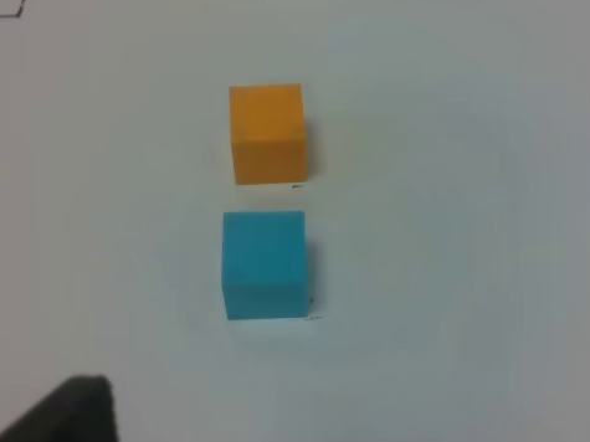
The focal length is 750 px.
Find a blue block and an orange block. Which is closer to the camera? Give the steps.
Blue block: at (266, 267), depth ≈ 35.8 cm
Orange block: at (268, 122), depth ≈ 41.2 cm
Compare the depths: 35.8 < 41.2
Closer to the camera: blue block
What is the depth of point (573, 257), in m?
0.407
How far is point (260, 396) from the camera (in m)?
0.358
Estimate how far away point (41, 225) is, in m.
0.422
